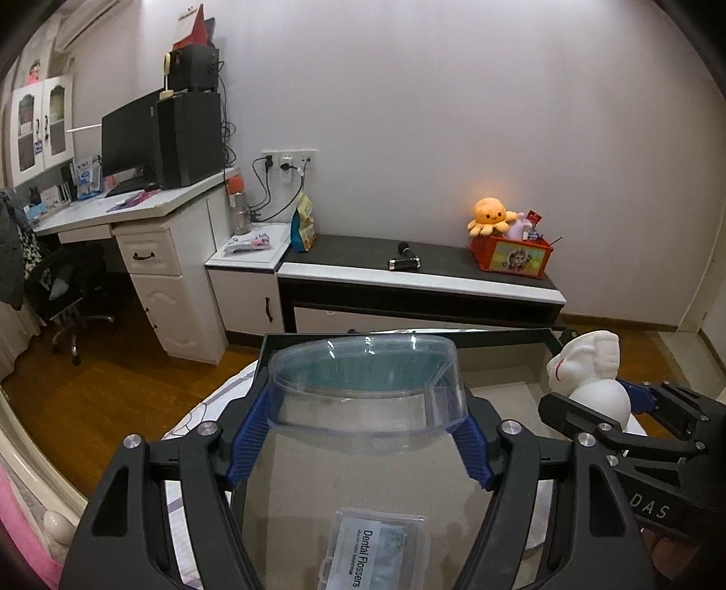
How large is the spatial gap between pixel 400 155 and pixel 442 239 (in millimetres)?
429

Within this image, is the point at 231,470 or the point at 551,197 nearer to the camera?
the point at 231,470

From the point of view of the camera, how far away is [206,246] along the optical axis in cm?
95.9

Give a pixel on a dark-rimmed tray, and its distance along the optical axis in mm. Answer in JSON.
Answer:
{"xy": [363, 476], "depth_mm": 178}

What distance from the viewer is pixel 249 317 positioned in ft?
3.636

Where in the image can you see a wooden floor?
[114,377]

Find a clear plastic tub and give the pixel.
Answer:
[368, 386]

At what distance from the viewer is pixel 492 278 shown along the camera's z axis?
102.2 cm

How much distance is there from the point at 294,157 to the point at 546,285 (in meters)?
1.217

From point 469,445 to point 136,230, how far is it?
3.413 ft

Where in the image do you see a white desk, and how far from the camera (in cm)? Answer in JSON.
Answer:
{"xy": [150, 254], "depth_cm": 76.4}

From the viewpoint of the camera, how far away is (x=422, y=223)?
120.3 centimetres

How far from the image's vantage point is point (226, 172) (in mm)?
1011

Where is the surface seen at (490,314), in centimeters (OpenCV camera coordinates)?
(52.3, 6.1, 100.6)

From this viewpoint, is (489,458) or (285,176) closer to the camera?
(489,458)

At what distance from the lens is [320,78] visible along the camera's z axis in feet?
2.828

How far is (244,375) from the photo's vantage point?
0.254 meters

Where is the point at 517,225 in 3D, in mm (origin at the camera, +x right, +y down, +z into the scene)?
(653, -301, 977)

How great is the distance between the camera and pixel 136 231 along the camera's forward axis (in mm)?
710

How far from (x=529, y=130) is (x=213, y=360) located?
5.651 ft

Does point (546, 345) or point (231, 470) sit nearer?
point (231, 470)
